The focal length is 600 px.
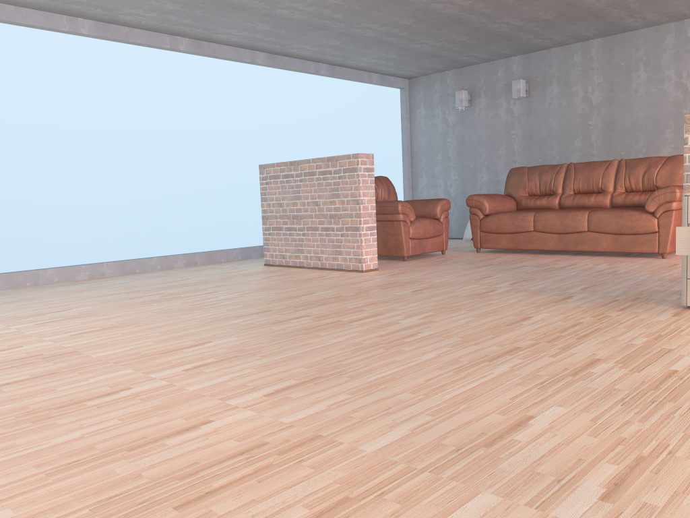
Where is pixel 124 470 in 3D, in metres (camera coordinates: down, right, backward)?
(0.53, -0.55, -1.50)

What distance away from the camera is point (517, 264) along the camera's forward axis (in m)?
5.44

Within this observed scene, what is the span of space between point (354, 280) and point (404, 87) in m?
5.27

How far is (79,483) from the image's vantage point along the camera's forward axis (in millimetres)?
1435

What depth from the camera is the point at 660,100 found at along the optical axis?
6.85 m

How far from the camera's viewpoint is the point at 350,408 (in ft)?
6.15

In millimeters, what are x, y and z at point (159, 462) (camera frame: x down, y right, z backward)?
(523, -477, -1537)

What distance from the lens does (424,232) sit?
630 centimetres

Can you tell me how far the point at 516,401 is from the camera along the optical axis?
1870 millimetres

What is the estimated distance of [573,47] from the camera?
7.47 metres

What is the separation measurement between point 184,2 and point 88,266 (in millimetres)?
2622

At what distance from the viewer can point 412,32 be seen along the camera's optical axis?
21.7ft

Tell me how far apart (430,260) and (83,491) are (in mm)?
5033

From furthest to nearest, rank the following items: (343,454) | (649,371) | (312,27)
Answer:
(312,27) > (649,371) > (343,454)

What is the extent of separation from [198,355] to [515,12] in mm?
5100

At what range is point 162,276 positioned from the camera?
227 inches

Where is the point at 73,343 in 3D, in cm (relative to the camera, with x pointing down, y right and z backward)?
(42, -135, -297)

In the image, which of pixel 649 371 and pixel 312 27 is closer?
pixel 649 371

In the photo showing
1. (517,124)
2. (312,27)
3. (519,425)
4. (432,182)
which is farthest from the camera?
(432,182)

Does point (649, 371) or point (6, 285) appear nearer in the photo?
point (649, 371)

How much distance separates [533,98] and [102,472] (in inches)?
299

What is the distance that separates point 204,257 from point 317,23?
2.80 meters

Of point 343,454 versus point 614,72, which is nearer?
point 343,454
